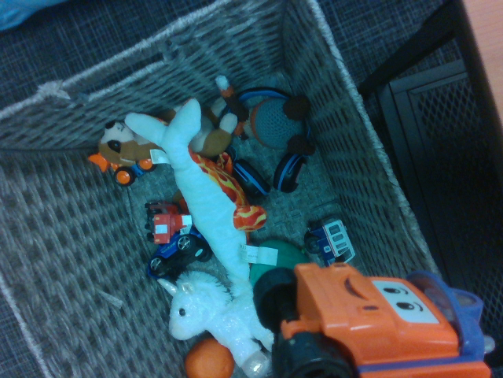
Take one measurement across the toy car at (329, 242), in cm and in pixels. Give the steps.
Physical span ≈ 5.6 cm
Endpoints: (308, 251), (348, 235)
Apparent span = √((348 - 308)² + (251 - 235)²) = 43 px
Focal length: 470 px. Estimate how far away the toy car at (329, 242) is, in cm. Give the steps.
Depth = focal length × physical span / apparent span = 470 × 5.6 / 43 = 61.2 cm
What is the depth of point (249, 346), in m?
0.618
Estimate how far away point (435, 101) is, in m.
0.623
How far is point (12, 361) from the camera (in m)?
0.775
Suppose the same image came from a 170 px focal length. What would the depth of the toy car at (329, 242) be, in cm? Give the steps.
Depth = focal length × physical span / apparent span = 170 × 5.6 / 43 = 22.1 cm
